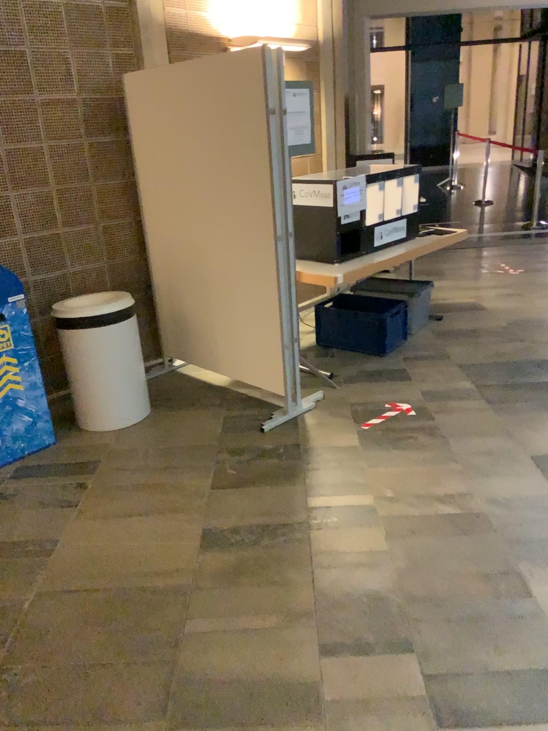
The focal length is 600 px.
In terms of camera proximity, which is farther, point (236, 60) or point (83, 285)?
point (83, 285)

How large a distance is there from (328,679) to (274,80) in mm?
2570

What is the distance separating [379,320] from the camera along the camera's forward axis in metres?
4.48

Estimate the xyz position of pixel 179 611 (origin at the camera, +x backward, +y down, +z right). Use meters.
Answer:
(-2.14, 0.90, -0.33)

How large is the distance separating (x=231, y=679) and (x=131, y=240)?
117 inches

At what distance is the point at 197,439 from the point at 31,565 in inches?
44.7

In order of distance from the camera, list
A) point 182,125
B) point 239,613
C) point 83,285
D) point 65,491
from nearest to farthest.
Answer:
point 239,613 < point 65,491 < point 182,125 < point 83,285

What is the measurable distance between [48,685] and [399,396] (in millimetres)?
2436

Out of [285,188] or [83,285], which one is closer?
[285,188]

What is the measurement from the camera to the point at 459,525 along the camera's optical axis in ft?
8.11

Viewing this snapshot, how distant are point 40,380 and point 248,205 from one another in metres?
1.50

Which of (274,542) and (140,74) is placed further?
(140,74)

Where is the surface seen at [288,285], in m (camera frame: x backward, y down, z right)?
(-3.30, -0.39, 0.08)

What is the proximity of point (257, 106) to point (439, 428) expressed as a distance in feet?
6.25

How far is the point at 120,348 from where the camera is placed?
135 inches

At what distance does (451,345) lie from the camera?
14.4ft

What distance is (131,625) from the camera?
2.09 meters

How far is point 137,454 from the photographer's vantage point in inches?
128

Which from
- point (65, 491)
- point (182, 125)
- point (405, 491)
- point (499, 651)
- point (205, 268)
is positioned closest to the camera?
point (499, 651)

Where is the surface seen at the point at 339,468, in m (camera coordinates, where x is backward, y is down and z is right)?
(-2.96, 0.54, 0.33)

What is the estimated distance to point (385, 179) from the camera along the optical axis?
13.8 feet

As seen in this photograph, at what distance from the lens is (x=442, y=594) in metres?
2.12

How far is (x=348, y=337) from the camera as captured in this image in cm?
447
